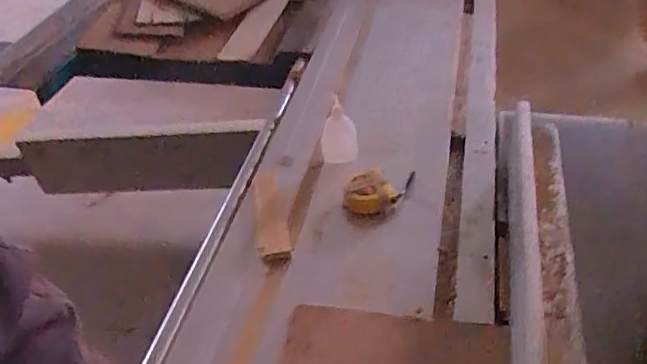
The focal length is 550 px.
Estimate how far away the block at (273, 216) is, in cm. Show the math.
Opposite edges: (265, 172), (275, 258)
True size: about 9.9 cm
Size in pixels = sqrt((275 - 265)^2 + (258 - 172)^2) = 87 px
Distance = focal length * true size / size in pixels = 550 * 9.9 / 87 = 62.6 cm
